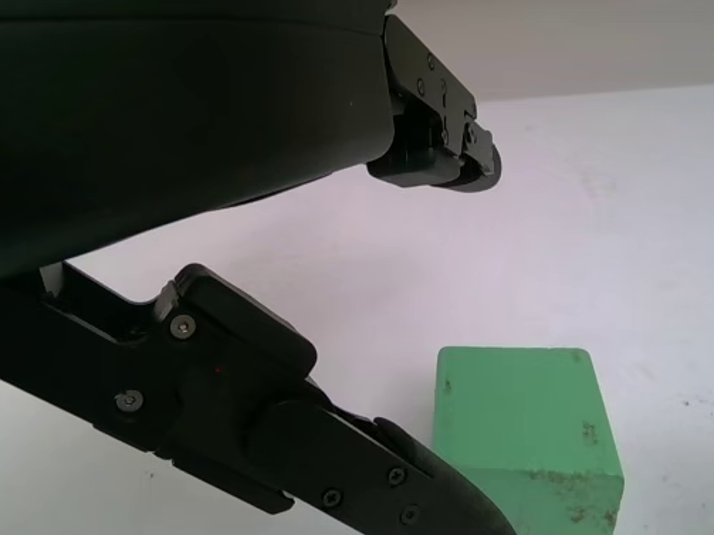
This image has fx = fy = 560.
Q: For this image, determine the depth of pixel (589, 432). Report lengths in centimeters.
A: approx. 13.2 centimeters
Q: Depth estimate for pixel (149, 505), please. Report lengths in centimeters.
A: approx. 19.1 centimeters
Q: In this picture, how far from the camera is pixel (689, 373)? Report lengths in centimeters.
A: approx. 19.9 centimeters
Q: Which is nearest the camera out of pixel (337, 375) and pixel (135, 261)?
A: pixel (337, 375)
Q: Give the depth of pixel (348, 361) relative to the camera. Report lengths in centimeters.
A: approx. 23.3 centimeters
